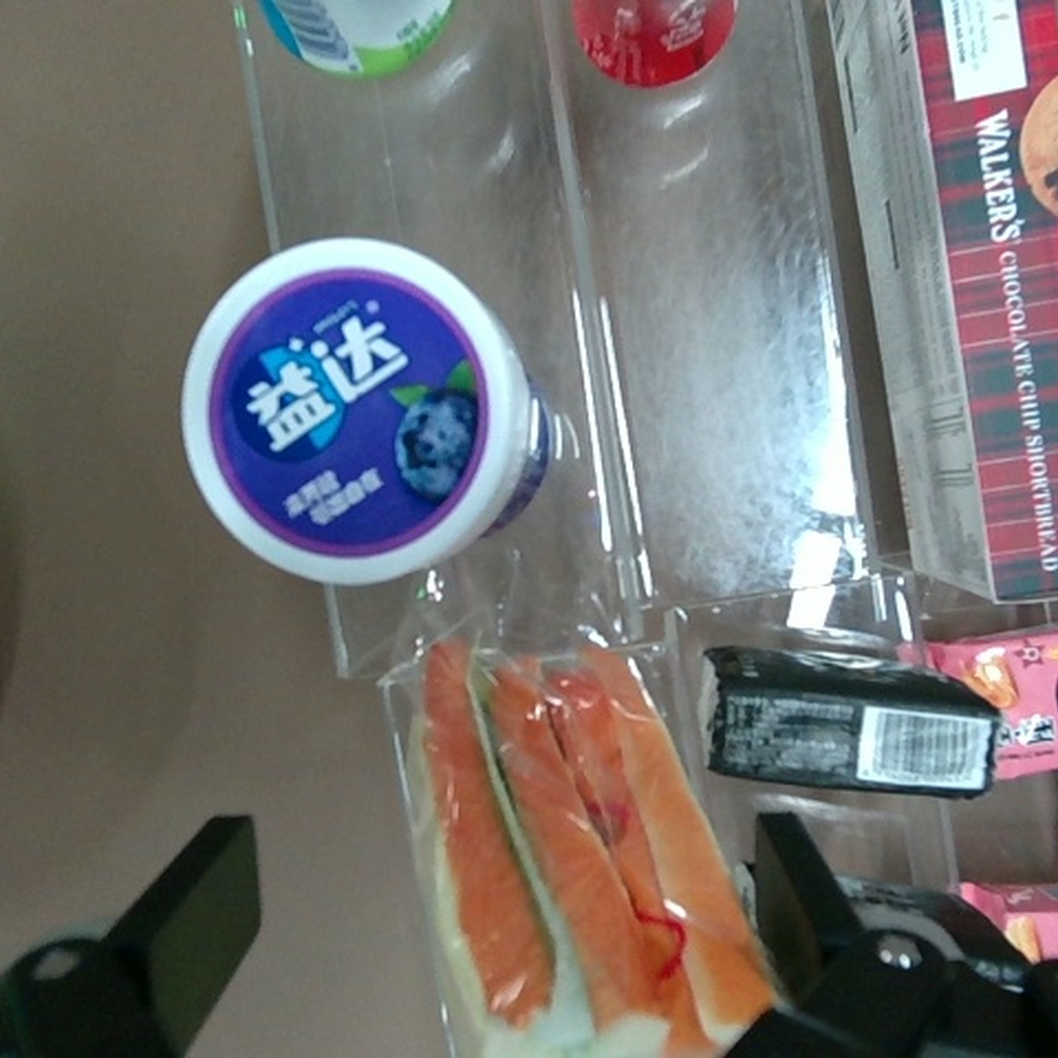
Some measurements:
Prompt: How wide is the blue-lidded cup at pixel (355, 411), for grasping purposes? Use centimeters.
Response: About 5.4 centimeters.

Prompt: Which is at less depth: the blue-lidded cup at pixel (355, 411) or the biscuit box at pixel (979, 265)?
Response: That's the blue-lidded cup.

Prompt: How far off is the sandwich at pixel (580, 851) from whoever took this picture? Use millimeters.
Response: Around 142 millimeters.

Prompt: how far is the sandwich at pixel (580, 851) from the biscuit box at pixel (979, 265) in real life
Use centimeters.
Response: It's about 20.2 centimeters.

